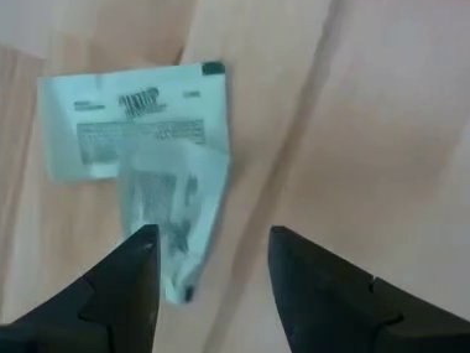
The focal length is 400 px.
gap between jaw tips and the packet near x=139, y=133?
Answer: ~4.5 centimetres
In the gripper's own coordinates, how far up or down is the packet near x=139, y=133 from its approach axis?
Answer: 2.3 centimetres up
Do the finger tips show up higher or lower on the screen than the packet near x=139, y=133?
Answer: lower
